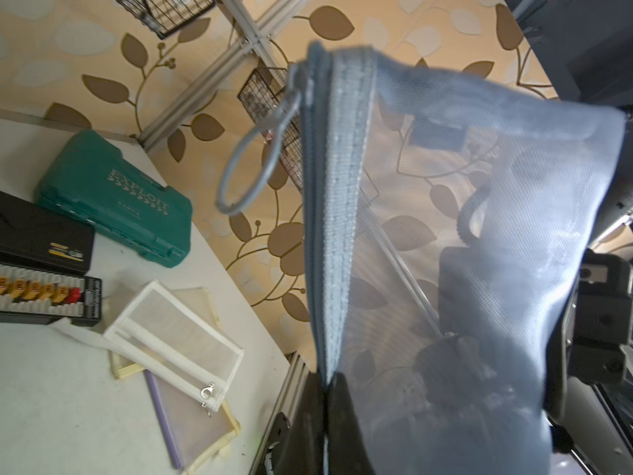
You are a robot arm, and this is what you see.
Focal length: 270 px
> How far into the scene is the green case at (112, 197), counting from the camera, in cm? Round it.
around 48 cm
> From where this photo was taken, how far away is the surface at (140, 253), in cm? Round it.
around 52 cm
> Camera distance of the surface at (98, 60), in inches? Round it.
around 20 in
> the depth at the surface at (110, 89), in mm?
around 566 mm
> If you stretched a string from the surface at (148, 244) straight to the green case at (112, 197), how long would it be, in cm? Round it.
around 9 cm
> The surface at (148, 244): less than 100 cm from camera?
yes
